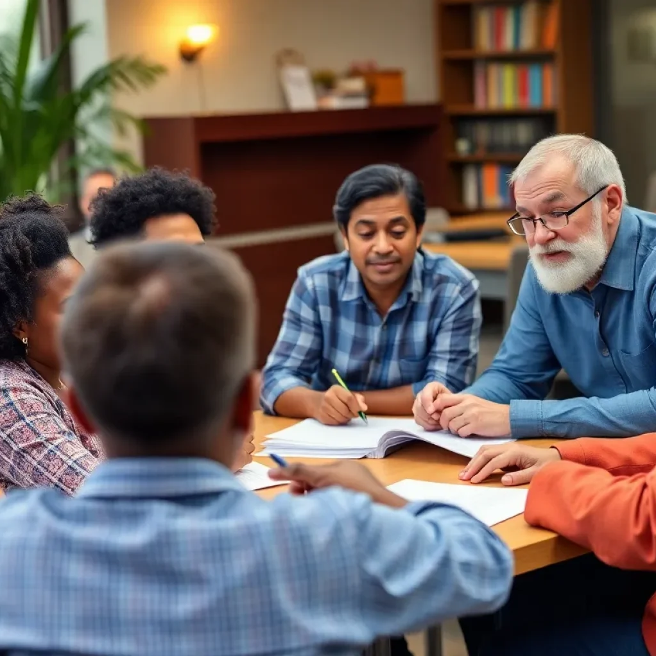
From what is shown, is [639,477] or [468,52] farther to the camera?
[468,52]

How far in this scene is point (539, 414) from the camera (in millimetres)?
2146

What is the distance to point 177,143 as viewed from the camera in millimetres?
6035

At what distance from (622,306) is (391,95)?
5.07 m

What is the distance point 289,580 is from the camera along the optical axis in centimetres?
97

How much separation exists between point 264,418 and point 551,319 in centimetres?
71

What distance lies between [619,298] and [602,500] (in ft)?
2.86

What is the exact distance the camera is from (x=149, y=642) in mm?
947

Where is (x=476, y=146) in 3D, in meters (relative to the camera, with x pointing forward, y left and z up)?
(7.41, -1.01, 1.23)

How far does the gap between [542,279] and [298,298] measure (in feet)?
2.32

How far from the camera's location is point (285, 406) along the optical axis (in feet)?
8.38

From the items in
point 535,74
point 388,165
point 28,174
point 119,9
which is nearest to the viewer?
point 388,165

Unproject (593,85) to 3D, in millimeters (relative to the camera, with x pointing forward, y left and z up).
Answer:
(7156, -1744, 1592)

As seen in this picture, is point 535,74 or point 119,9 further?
point 535,74

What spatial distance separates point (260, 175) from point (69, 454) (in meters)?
5.06

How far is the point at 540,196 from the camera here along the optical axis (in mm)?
2309

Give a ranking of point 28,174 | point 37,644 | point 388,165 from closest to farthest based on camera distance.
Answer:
point 37,644 < point 388,165 < point 28,174

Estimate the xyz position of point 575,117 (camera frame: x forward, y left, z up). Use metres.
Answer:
(7.03, -1.60, 1.36)

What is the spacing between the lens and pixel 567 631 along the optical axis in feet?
6.03

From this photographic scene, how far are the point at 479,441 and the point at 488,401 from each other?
12 centimetres

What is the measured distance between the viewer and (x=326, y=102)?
22.4 ft

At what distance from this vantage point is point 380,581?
3.34 ft

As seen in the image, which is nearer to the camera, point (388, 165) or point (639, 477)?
point (639, 477)
